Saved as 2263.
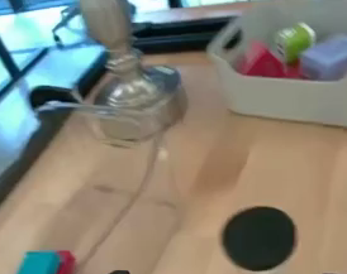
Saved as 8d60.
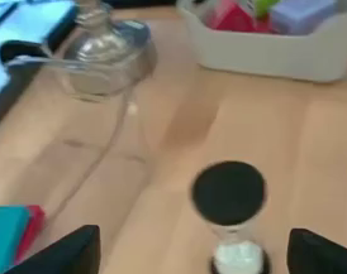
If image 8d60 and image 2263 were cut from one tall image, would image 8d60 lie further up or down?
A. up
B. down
B. down
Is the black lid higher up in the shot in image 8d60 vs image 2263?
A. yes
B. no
A. yes
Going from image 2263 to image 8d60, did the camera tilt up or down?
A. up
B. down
B. down
